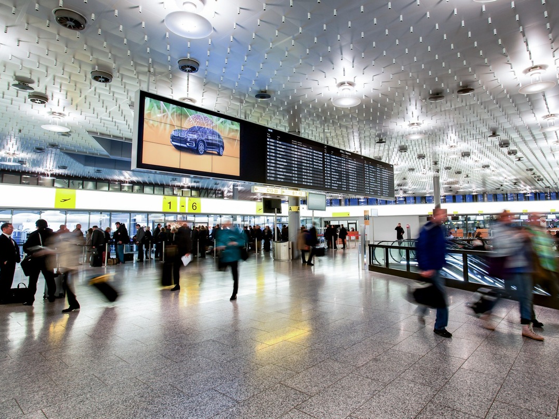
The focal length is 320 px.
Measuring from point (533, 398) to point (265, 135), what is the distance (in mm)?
6935

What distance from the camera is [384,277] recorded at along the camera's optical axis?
9.78m

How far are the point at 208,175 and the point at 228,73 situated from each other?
2306 mm

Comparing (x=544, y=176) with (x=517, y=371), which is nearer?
(x=517, y=371)

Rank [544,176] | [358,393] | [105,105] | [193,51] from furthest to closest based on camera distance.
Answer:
[544,176], [105,105], [193,51], [358,393]

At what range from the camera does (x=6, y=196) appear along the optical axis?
1398cm

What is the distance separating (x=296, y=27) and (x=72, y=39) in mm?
3970

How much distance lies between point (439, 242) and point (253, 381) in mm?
3067

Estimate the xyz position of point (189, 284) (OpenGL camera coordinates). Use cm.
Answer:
(-253, -212, -902)

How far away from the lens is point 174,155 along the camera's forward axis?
633cm

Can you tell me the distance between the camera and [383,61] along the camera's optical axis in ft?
21.9

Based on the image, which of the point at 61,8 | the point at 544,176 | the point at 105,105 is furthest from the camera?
the point at 544,176

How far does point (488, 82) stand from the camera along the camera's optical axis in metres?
7.72

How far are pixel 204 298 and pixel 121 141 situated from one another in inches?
335

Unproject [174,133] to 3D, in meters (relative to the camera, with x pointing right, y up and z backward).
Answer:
(-2.08, 1.51, -6.35)

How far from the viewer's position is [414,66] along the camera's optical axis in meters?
6.92

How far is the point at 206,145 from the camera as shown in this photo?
6.89 metres

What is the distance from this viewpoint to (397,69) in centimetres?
706

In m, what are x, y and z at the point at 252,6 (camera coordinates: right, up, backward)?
(-0.42, 3.15, -4.96)

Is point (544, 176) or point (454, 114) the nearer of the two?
point (454, 114)

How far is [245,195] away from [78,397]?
28043mm

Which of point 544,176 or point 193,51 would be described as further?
point 544,176

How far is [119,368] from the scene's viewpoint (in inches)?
137
